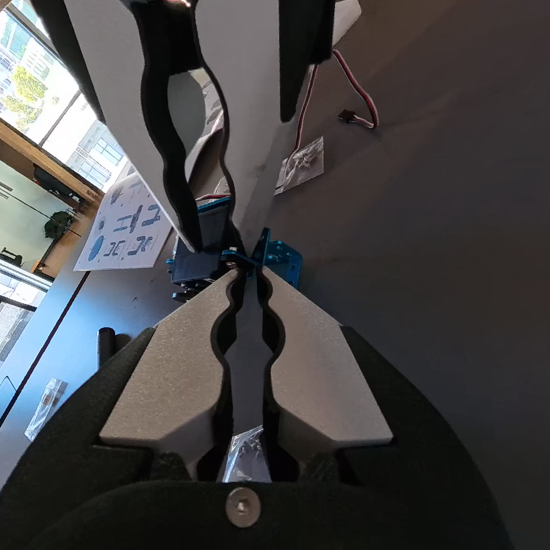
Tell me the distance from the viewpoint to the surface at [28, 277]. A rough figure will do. I'd estimate 95 inches.
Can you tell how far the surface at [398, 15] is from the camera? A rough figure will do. I'd estimate 11 inches.
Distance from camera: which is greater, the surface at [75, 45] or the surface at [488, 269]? It's the surface at [488, 269].
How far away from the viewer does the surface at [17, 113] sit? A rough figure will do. Approximately 111 inches.
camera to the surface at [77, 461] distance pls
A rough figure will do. Depth: 2 inches.
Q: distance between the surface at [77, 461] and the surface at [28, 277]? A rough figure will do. 123 inches
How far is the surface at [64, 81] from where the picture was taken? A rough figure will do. Its depth is about 123 inches.
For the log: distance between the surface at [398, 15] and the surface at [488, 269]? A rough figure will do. I get 10 inches.
